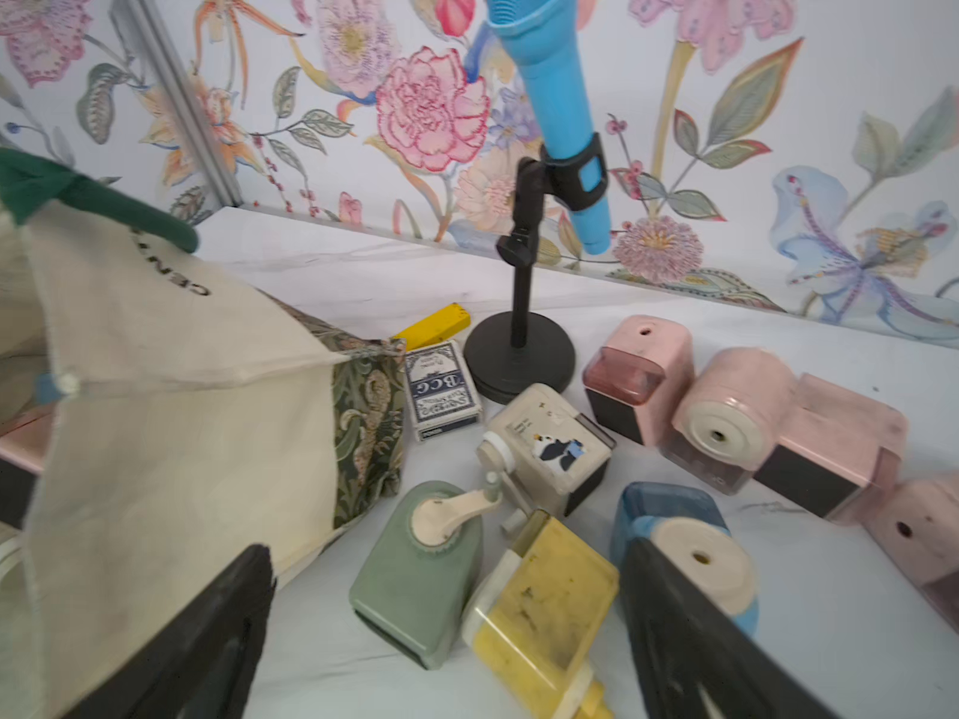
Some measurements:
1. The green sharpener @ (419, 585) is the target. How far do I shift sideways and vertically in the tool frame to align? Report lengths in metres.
0.013 left, 0.123 down
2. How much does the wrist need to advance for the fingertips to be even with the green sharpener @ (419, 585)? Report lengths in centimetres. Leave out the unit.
8.1
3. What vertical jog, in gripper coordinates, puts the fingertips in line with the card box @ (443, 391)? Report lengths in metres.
0.114 down
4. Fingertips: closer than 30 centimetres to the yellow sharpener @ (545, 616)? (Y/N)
Y
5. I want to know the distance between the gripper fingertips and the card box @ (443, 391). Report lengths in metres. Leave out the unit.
0.276
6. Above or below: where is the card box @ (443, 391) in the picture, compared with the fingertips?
above
